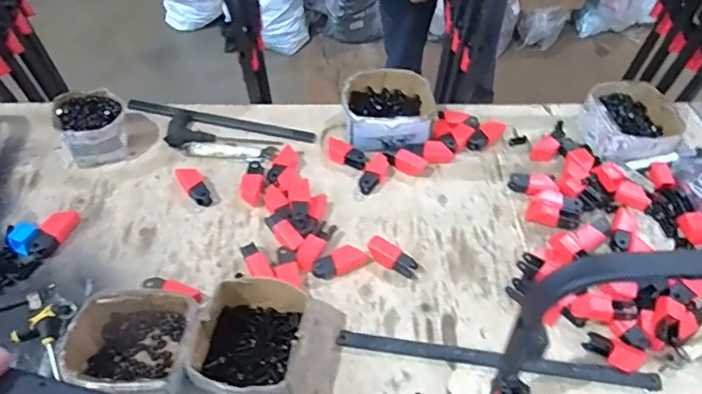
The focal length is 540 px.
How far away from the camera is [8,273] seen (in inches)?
33.11

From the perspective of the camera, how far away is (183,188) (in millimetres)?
936

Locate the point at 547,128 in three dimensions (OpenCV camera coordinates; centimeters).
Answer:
(39.2, -13.7, 106.2)

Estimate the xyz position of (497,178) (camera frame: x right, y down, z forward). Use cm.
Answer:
(27.4, -3.5, 99.6)

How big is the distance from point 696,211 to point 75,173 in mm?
1082

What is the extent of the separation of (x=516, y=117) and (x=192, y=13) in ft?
6.089

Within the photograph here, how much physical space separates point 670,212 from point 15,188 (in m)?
1.145

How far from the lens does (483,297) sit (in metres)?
0.834

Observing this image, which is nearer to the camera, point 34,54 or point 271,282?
point 271,282

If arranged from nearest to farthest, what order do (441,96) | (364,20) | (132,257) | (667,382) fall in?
(667,382) < (132,257) < (441,96) < (364,20)

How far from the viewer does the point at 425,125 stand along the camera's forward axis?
980mm

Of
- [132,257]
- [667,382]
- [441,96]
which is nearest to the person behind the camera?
[667,382]

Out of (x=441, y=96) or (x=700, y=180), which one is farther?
(x=441, y=96)

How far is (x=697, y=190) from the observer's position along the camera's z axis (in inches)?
36.18

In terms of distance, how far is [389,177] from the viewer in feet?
3.236

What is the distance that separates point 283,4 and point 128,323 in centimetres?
176.2

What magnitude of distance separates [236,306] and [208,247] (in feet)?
0.470

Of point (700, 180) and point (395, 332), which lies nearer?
point (395, 332)

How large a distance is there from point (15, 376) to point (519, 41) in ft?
8.408

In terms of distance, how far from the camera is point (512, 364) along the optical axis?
60.4cm

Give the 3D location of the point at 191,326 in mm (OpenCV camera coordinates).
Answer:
(-206, 168, 708)

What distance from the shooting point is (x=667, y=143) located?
0.976 m

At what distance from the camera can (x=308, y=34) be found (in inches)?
96.96
